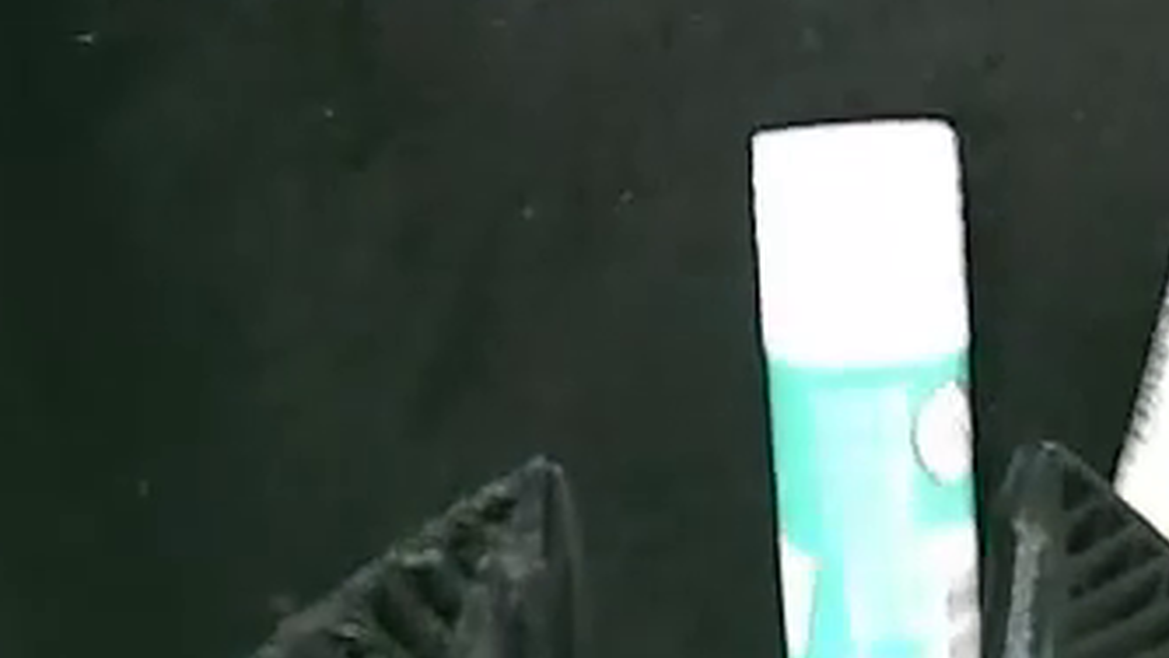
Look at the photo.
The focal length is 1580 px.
Q: is the white cap at (859, 201) less than 3.6 cm across
A: yes
Q: In which direction, left or right, would the white cap at (859, 201) need to slide to be horizontally centred in this wrist-camera image?
A: left
